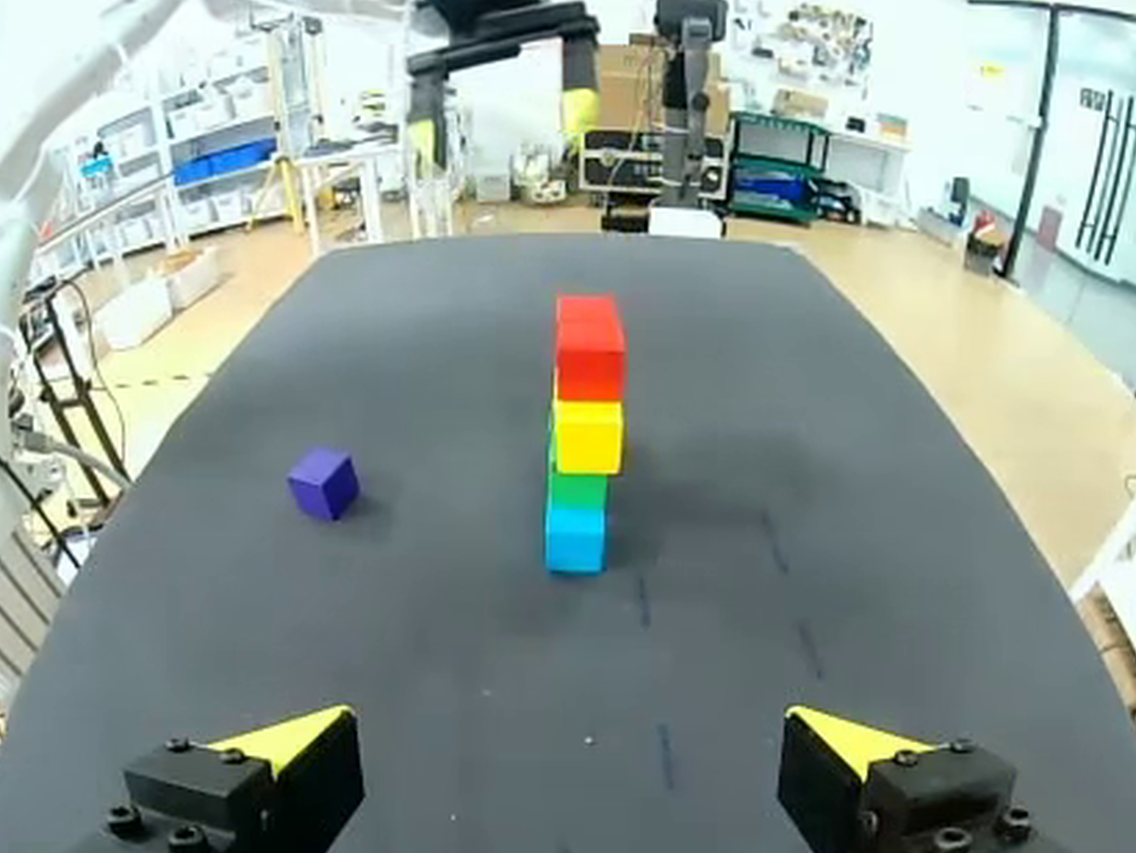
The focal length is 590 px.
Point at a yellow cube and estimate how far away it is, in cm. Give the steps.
Position in the image: (588, 427)
Endpoints: (588, 402), (588, 474)
Size in pixels = 474 − 402 = 72 px
Real size ≈ 3.4 cm
Distance = focal length × real size / size in pixels = 590 × 3.4 / 72 = 27.9 cm
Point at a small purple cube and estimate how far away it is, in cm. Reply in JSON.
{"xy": [325, 477], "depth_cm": 31.9}
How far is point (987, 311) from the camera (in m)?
2.824
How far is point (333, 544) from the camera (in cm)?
32.3
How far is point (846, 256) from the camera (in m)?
3.217
